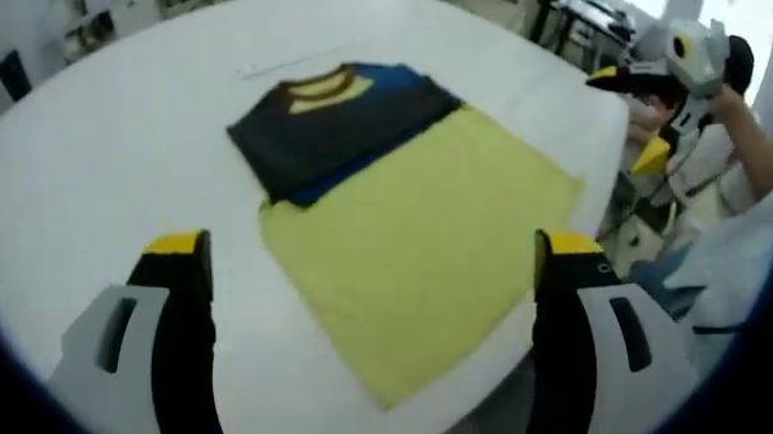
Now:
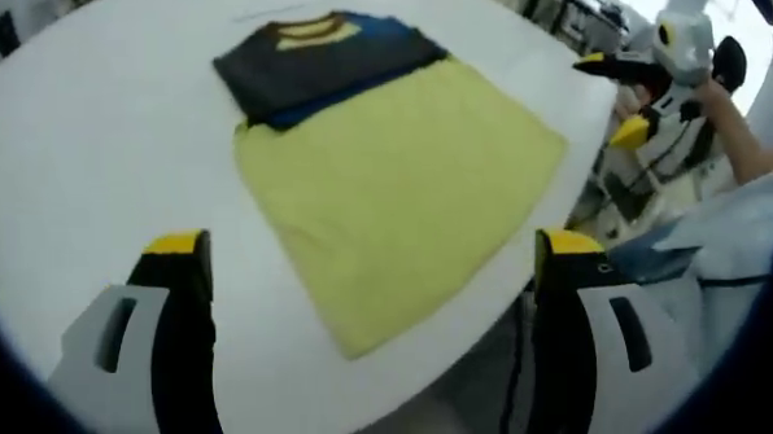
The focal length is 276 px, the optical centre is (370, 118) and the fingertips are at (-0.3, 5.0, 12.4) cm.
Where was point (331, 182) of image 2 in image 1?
[357, 257]
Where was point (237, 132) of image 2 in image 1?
[261, 210]
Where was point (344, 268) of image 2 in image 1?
[373, 335]
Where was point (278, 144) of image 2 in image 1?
[301, 221]
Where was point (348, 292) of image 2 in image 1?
[378, 354]
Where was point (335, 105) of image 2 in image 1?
[355, 174]
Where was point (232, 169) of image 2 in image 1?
[260, 248]
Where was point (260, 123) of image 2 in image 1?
[282, 200]
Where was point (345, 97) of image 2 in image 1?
[364, 164]
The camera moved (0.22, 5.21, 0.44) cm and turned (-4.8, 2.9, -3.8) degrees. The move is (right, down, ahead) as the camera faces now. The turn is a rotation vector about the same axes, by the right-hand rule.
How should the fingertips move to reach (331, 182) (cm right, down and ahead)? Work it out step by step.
Match in image 1: (357, 257)
Lens distortion: too large to triangulate
Estimated depth ≈ 24.5 cm
Right of the camera = (x − centre x) × depth / focal length = (331 − 370) × 24.5 / 276 = -3.5 cm
Down from the camera = (y − centre y) × depth / focal length = (182 − 118) × 24.5 / 276 = 5.7 cm
Offset = (right, down, depth) − fingertips = (-3.5, 5.7, 24.5) − (-0.3, 5.0, 12.4) = (-3.2, 0.7, 12.1) cm
Would closing now pinch that exact spot? no
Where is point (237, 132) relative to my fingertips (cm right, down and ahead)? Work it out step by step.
Match in image 1: (261, 210)
Lens distortion: too large to triangulate
Estimated depth ≈ 26.8 cm
Right of the camera ≈ -14.0 cm
Down from the camera ≈ 1.5 cm
Offset = (right, down, depth) − fingertips = (-14.0, 1.5, 26.8) − (-0.3, 5.0, 12.4) = (-13.7, -3.5, 14.4) cm
Would closing now pinch that exact spot? no
